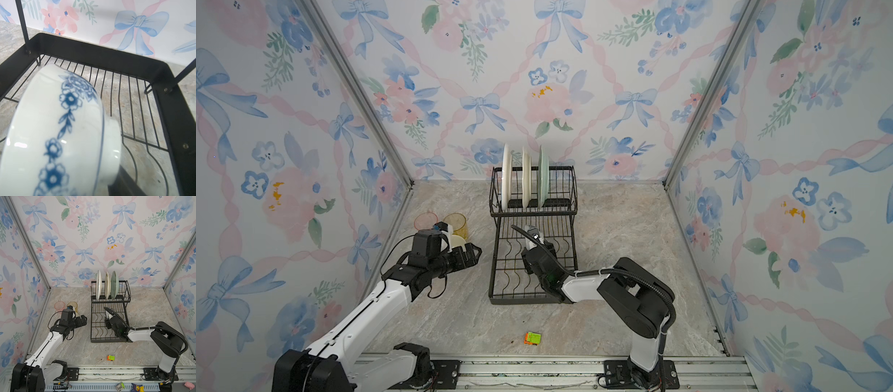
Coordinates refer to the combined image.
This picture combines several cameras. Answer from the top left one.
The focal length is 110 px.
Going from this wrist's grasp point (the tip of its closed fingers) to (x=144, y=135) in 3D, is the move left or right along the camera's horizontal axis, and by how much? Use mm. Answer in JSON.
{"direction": "right", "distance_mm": 105}

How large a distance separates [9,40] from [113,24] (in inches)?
13.75

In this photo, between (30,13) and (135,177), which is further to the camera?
(30,13)

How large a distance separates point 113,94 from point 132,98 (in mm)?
43

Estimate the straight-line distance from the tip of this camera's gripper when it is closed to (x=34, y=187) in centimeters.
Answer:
5.3

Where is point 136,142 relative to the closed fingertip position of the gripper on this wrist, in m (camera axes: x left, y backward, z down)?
(-0.090, -0.125, 0.022)

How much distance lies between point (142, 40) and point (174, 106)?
28.6 centimetres

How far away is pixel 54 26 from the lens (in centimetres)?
39.6

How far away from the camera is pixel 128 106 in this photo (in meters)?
0.259

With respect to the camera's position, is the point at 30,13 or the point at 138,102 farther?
the point at 30,13

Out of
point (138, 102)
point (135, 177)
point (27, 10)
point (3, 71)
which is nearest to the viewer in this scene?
point (3, 71)

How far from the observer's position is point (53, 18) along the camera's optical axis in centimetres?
38.2

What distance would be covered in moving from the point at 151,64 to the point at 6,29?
47.2cm

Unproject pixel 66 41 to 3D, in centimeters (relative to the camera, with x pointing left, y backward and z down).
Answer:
(7.1, -23.7, -12.0)

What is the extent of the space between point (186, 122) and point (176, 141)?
28 millimetres

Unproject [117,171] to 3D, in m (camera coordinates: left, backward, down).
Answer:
(-0.009, -0.063, 0.037)

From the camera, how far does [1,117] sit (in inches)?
6.20

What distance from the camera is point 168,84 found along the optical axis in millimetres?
237

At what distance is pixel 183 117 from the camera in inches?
7.68

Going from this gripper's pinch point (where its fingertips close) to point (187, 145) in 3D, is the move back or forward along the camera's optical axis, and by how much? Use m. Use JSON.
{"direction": "forward", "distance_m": 0.088}

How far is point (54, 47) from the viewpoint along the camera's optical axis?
9.63 inches

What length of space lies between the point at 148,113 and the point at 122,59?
0.390ft

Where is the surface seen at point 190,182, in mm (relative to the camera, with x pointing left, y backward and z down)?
(-101, -162, 91)

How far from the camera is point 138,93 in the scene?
0.294 m

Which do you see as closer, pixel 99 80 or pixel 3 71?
pixel 3 71

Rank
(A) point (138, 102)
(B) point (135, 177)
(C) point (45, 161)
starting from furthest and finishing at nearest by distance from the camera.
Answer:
1. (A) point (138, 102)
2. (B) point (135, 177)
3. (C) point (45, 161)

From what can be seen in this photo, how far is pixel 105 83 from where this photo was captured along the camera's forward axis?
287mm
